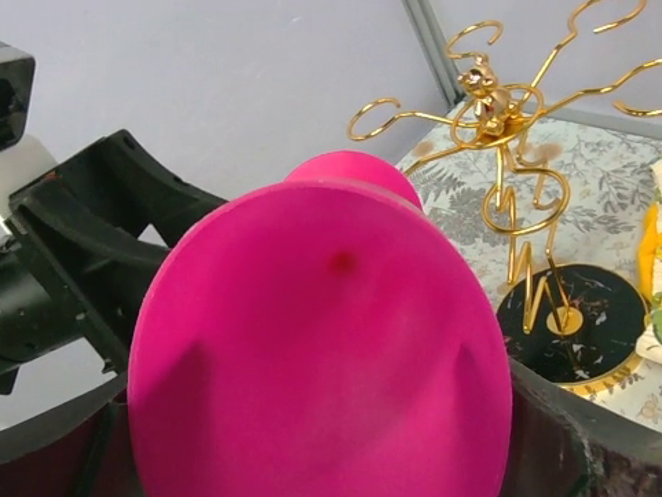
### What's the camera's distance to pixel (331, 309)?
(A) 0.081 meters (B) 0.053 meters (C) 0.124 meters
C

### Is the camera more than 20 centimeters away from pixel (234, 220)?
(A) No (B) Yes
A

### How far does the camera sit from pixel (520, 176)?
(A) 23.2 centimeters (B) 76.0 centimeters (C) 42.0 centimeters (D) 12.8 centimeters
B

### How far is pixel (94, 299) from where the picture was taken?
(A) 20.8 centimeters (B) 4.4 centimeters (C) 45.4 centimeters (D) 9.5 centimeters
A

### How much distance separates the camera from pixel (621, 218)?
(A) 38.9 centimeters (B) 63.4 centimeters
B

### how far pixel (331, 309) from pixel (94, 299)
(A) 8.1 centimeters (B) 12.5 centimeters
B

